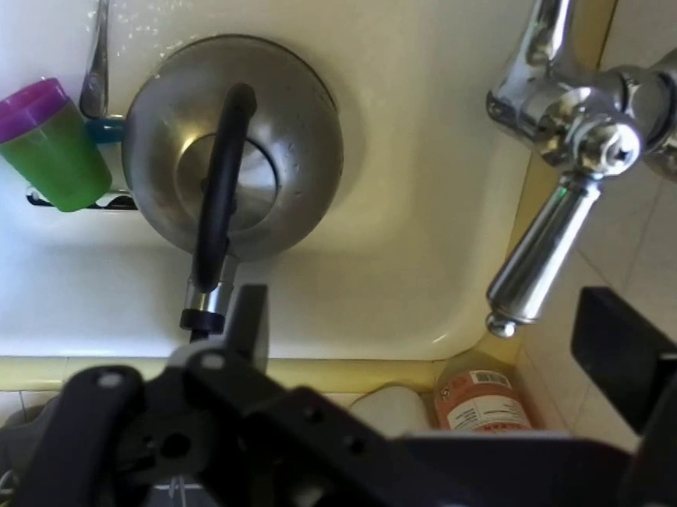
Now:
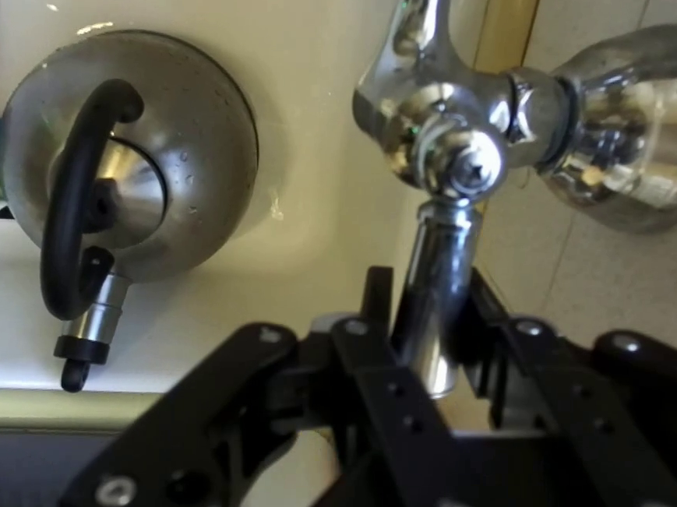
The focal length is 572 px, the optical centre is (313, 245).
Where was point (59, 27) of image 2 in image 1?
[164, 34]
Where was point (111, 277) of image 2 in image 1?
[227, 257]
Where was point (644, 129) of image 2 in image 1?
out of view
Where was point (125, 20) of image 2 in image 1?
[222, 26]
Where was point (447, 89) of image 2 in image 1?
[584, 93]
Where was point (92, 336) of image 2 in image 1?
[211, 309]
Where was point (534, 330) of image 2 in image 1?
on the gripper
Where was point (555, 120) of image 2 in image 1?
[658, 108]
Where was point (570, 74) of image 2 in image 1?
[669, 69]
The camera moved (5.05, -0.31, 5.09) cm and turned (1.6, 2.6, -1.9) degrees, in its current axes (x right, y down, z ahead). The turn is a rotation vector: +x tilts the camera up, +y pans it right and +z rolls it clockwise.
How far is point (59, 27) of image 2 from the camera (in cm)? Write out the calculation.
Match in image 1: (164, 34)
Lens distortion: small
With the camera's turn undone = (164, 34) rotated by (-1.6, -2.6, 1.9) degrees = (144, 44)
Parallax in x = 144 - 59 = 85 px
Pixels from centre = 144 - 313 = -169 px
Depth = (focal length * move right - pixels from centre * move ahead) / parallax = (572 * 5.05 - (-169) * 5.09) / 85 = (2888.6 - (-860.21)) / 85 = 3748.81 / 85 = 44.1 cm
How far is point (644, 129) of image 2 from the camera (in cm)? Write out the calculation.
Match in image 1: out of view, so can't triangulate
Estimated depth: about 17.9 cm
